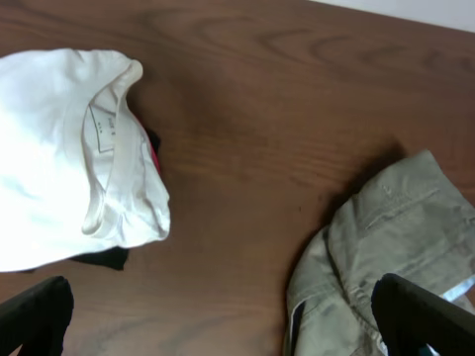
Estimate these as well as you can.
Question: State whether the white garment near x=59, y=189 appears left or right of the gripper. Tell me briefly.
Answer: Hmm, left.

Question: After going 0.13 meters forward, am I still short of the grey-green fabric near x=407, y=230?
Answer: Yes.

Question: how much further does the gripper need to advance to be level with the white garment near x=59, y=189
Tell me briefly.
Answer: Still 0.185 meters.

Question: How far do the fingertips need to slide left or right to match up with the grey-green fabric? Tell me briefly.
Answer: About 0.237 meters to the right, I think.

